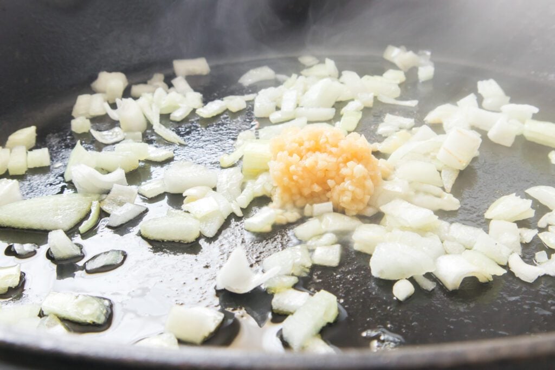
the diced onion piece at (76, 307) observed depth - 16 centimeters
